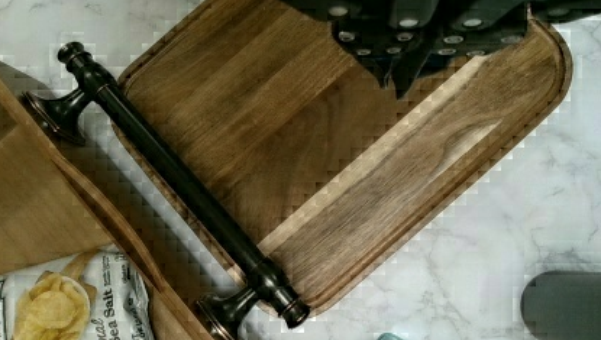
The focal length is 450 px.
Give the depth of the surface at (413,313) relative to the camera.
16.4 inches

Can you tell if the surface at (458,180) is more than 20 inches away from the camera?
no

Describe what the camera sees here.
Looking down past a black gripper, there's a wooden cutting board on a white marbled surface, next to an open wooden drawer with a dark bar handle and a bag of chips inside.

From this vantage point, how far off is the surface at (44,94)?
16.3 inches

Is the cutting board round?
No, it's rectangular with rounded corners.

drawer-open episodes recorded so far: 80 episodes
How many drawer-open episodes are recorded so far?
80 episodes

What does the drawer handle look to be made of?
It looks like dark metal with a bronze finish.

